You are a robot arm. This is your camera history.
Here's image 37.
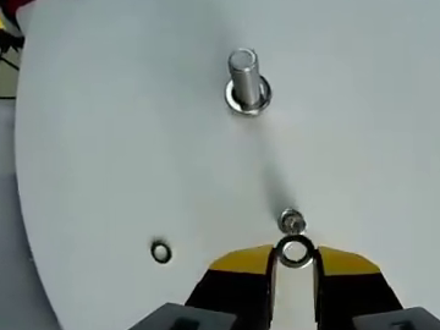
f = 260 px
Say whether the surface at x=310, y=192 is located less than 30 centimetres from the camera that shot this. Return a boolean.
true
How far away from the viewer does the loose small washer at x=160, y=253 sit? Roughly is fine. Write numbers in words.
twenty-one centimetres
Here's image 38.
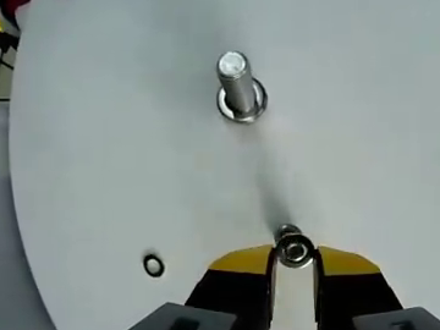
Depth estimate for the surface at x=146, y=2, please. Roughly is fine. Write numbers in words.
twenty-four centimetres
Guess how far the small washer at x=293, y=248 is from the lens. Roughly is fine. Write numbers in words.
thirteen centimetres
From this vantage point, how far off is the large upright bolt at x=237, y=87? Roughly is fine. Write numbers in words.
fifteen centimetres
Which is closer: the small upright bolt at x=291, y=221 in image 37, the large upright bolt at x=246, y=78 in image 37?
the large upright bolt
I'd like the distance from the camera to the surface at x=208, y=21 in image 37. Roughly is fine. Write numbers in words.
twenty-four centimetres
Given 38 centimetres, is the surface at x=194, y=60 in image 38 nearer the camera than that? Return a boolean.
true
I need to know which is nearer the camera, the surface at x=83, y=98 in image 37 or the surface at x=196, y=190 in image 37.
the surface at x=196, y=190 in image 37
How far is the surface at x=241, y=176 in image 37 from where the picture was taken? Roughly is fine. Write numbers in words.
twenty-one centimetres
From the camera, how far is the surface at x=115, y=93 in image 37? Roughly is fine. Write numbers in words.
twenty-four centimetres
